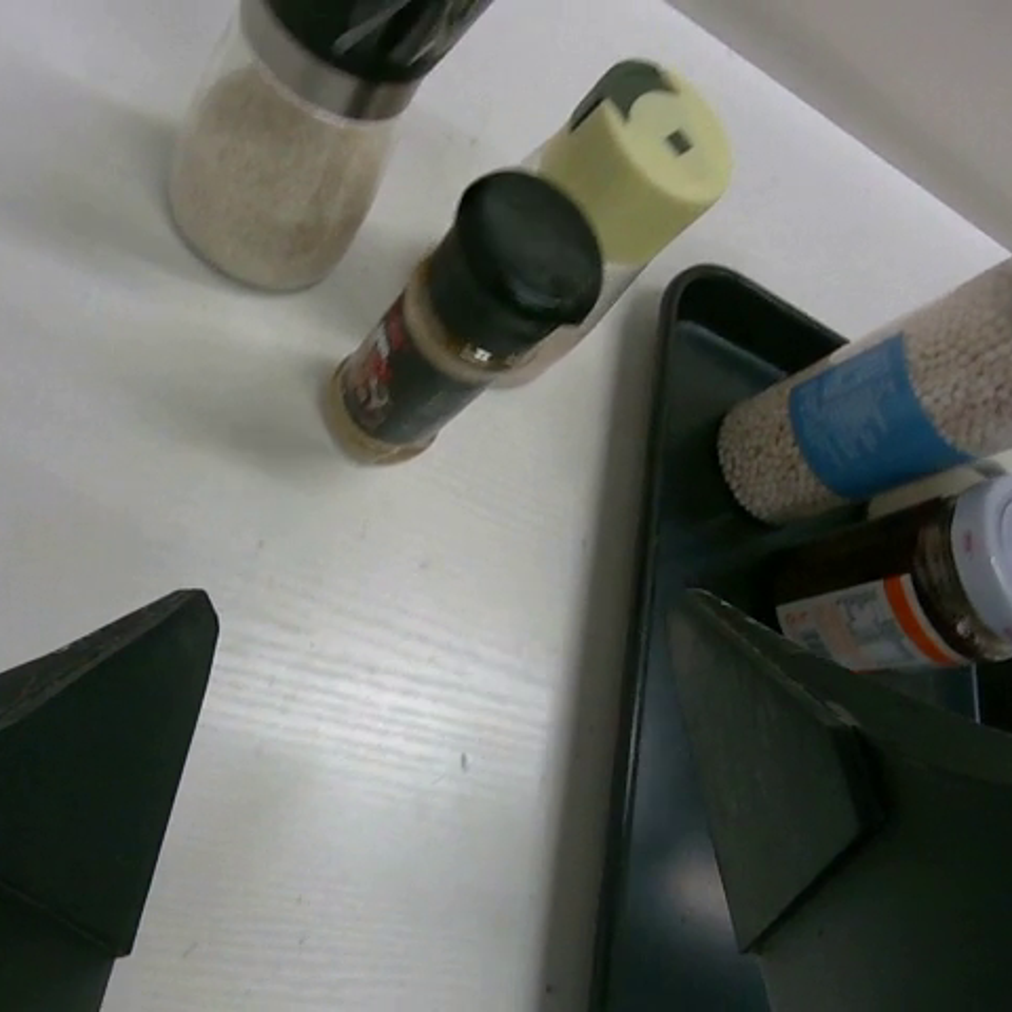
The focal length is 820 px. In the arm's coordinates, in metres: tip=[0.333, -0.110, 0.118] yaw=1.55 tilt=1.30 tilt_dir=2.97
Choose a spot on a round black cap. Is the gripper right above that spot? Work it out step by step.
Round black cap: at (513, 275)
Spot straight below the gripper: (264, 697)
Gap right in the picture ≈ 0.018 m
Gap up in the picture ≈ 0.080 m
Picture right, in the arm's axes = (cos(yaw), sin(yaw)) = (cos(1.55), sin(1.55)) = (0.021, 1.000)
Picture up, in the arm's axes = (-sin(yaw), cos(yaw)) = (-1.000, 0.021)
Move = gap right × picture right + gap up × picture up = 0.018 × (0.021, 1.000) + 0.080 × (-1.000, 0.021) = (-0.080, 0.020) m
Target = tip + move = (0.333, -0.110) + (-0.080, 0.020) = (0.253, -0.090) m
Length of the move = √((-0.080)² + 0.020²) = 0.082 m
Lined up (within 0.02 m)? 0.082 ≥ 0.02, so no
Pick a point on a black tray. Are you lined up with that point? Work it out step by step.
Black tray: at (669, 958)
Spot straight below the gripper: (264, 697)
Gap right in the picture ≈ 0.144 m
Gap up in the picture ≈ -0.076 m
Picture right, in the arm's axes = (cos(yaw), sin(yaw)) = (cos(1.55), sin(1.55)) = (0.021, 1.000)
Picture up, in the arm's axes = (-sin(yaw), cos(yaw)) = (-1.000, 0.021)
Move = gap right × picture right + gap up × picture up = 0.144 × (0.021, 1.000) + (-0.076) × (-1.000, 0.021) = (0.079, 0.142) m
Target = tip + move = (0.333, -0.110) + (0.079, 0.142) = (0.412, 0.032) m
Length of the move = √(0.079² + 0.142²) = 0.162 m
Lined up (within 0.02 m)? 0.162 ≥ 0.02, so no
